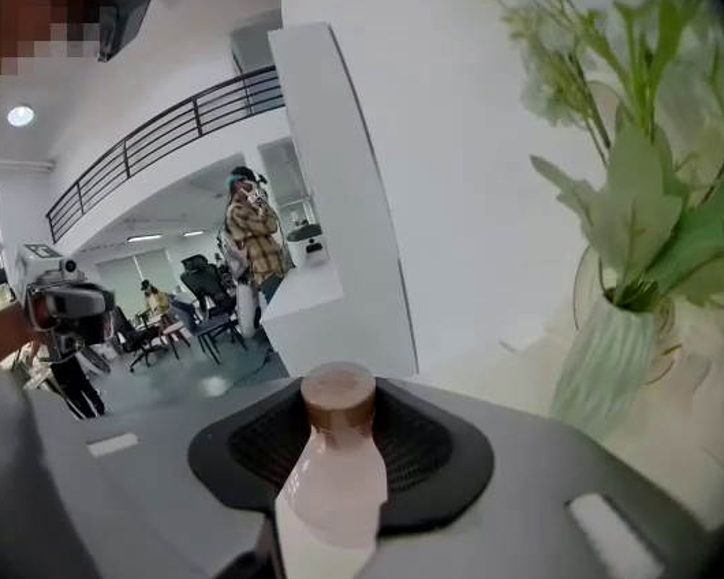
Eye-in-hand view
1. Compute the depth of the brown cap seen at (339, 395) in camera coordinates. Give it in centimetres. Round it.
About 9cm from the camera.
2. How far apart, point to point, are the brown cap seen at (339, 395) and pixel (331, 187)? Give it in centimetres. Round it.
They're about 70cm apart.
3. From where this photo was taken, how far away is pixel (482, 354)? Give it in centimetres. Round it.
Approximately 41cm.
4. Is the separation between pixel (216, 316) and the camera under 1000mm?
nope
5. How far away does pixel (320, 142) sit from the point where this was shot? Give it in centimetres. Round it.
The camera is 59cm from pixel (320, 142).
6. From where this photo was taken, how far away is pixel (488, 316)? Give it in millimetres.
Pixel (488, 316) sits about 372mm away.
